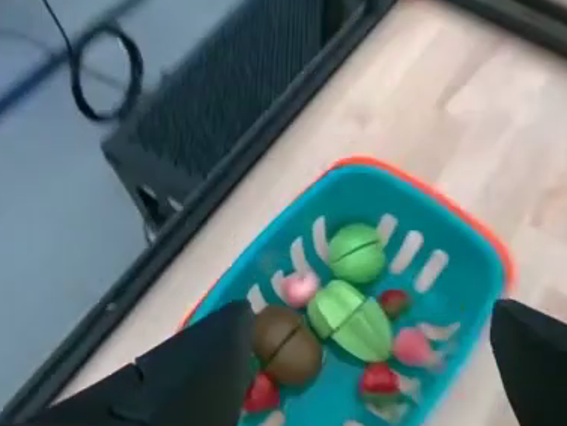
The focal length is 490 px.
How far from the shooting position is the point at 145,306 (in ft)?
1.354

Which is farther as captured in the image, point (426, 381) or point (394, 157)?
point (394, 157)

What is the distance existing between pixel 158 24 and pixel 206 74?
3.234 ft

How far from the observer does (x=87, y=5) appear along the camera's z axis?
1.761 m

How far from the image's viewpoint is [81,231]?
141.0 cm

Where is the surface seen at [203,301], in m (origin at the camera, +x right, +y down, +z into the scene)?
(-0.051, 0.058, 0.322)

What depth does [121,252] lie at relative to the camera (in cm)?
137.4

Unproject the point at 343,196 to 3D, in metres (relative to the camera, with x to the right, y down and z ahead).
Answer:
(0.046, -0.012, 0.364)

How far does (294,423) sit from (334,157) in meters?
0.247

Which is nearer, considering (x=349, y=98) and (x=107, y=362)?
(x=107, y=362)

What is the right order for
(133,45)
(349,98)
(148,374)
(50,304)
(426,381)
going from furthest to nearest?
(133,45)
(50,304)
(349,98)
(426,381)
(148,374)

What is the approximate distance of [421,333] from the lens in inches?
15.21

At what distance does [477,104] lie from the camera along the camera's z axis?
50.6cm

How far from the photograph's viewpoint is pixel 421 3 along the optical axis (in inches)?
22.75

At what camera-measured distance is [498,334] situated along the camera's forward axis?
0.325 feet

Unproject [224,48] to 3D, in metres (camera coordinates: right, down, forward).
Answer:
(-0.101, -0.289, 0.892)

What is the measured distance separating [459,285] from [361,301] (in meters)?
0.083

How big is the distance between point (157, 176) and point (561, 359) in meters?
0.751

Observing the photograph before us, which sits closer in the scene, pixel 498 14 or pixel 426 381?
pixel 426 381

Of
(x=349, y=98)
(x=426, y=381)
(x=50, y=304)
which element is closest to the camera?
(x=426, y=381)

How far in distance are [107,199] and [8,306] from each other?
1.232 ft

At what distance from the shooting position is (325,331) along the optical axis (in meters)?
0.359

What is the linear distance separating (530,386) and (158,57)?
1722 mm
